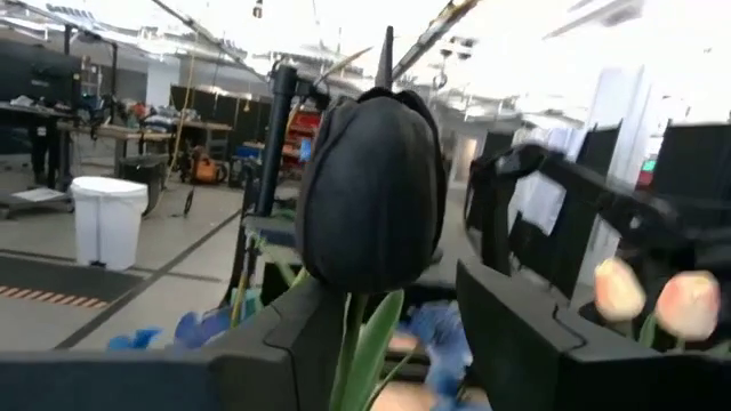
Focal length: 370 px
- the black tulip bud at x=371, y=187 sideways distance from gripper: 0.009 m to the left.
